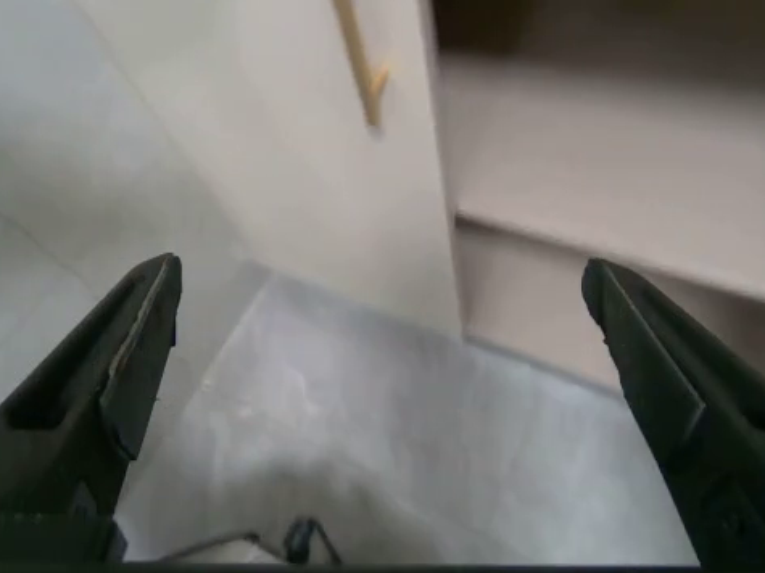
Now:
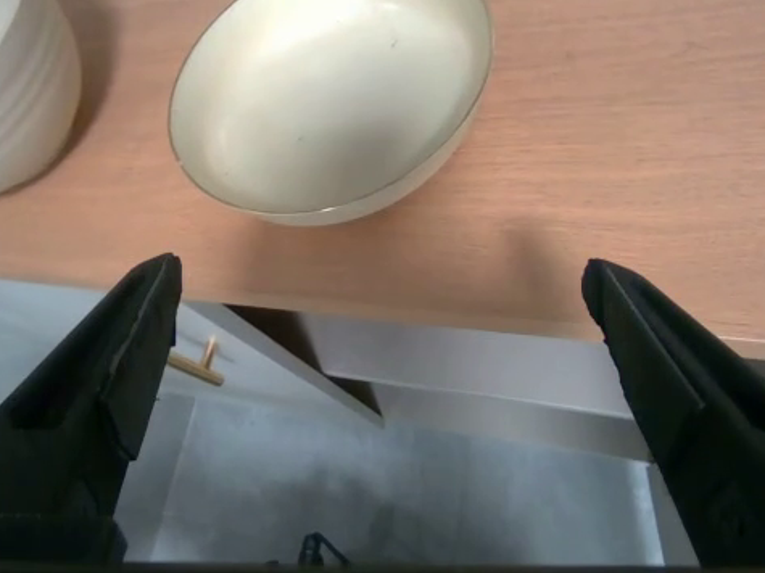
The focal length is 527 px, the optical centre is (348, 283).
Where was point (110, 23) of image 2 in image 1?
out of view
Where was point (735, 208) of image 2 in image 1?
out of view
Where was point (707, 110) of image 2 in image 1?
out of view
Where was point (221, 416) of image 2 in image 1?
[293, 300]
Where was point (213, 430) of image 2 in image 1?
[281, 312]
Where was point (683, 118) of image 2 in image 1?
out of view
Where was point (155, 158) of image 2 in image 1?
out of view
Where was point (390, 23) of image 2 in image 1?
out of view
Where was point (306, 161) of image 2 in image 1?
out of view
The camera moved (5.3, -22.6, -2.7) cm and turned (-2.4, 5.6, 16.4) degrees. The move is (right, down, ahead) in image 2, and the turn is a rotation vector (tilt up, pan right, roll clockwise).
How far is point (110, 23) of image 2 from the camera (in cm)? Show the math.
Match in image 1: out of view, so can't triangulate
Estimated depth ≈ 37.6 cm
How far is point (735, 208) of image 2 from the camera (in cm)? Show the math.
Match in image 1: out of view, so can't triangulate
Estimated depth ≈ 19.5 cm
